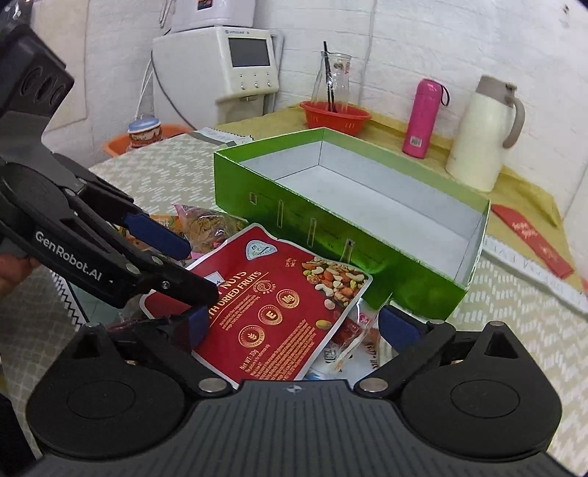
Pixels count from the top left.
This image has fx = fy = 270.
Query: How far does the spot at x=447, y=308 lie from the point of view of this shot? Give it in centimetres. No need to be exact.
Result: 17cm
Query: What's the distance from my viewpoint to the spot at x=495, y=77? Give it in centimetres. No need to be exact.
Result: 44cm
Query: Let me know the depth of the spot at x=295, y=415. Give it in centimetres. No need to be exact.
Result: 5cm
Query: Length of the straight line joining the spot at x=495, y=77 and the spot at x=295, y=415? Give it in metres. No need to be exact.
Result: 0.75m
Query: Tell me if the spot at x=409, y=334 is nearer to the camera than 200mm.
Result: yes
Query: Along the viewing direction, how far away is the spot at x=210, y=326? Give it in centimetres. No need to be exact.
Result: 14cm
